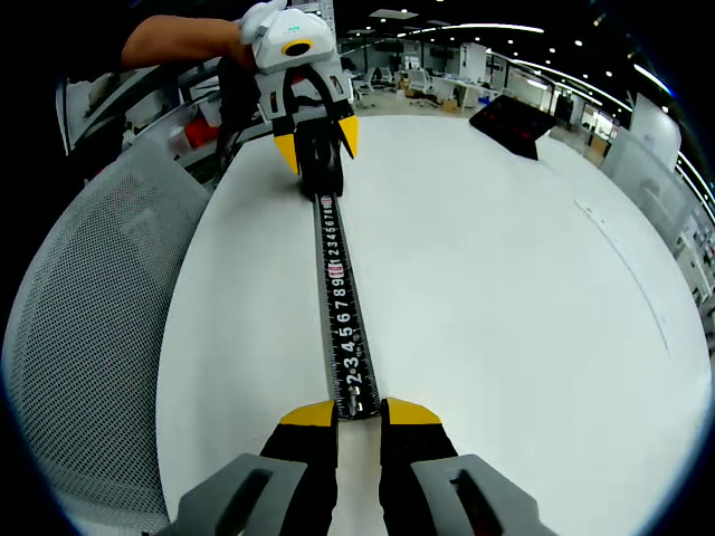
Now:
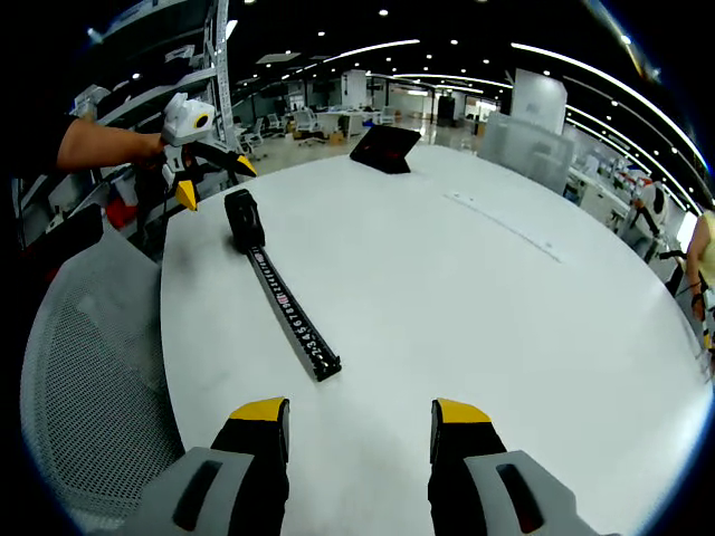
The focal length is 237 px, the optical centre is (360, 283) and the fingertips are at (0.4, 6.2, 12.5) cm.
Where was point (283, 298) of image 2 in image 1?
[337, 269]
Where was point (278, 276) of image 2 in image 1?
[343, 238]
